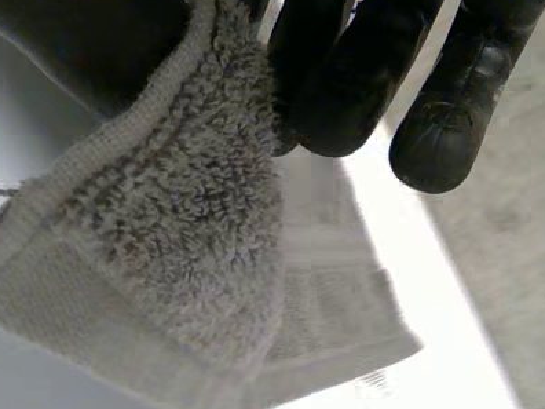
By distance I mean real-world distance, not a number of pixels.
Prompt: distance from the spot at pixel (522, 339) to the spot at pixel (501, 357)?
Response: Approx. 29 millimetres

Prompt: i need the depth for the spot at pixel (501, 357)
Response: Approx. 570 millimetres

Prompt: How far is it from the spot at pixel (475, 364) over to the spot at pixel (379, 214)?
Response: Approx. 172 millimetres

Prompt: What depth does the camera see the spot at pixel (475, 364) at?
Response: Approx. 526 millimetres

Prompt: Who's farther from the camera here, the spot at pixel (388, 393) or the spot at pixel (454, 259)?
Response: The spot at pixel (454, 259)

